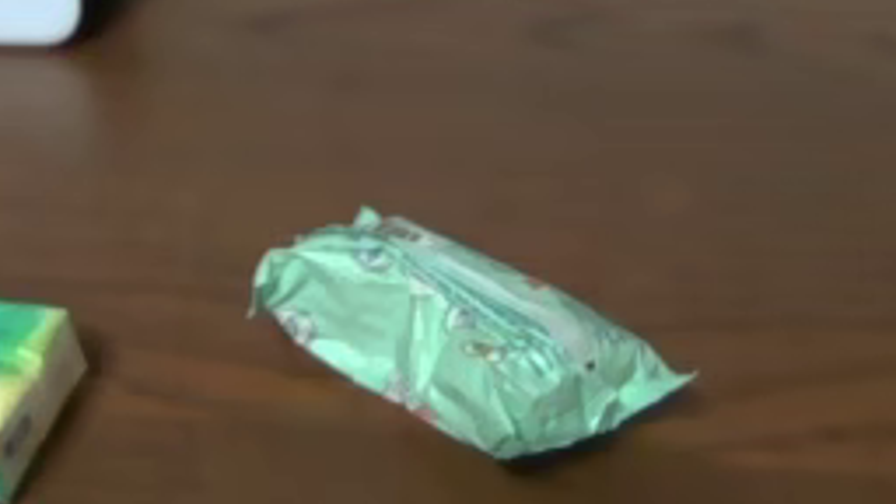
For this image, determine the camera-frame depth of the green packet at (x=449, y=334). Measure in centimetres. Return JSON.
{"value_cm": 30.7}

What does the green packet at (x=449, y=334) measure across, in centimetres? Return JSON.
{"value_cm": 4.8}

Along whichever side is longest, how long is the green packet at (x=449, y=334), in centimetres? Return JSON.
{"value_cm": 10.7}

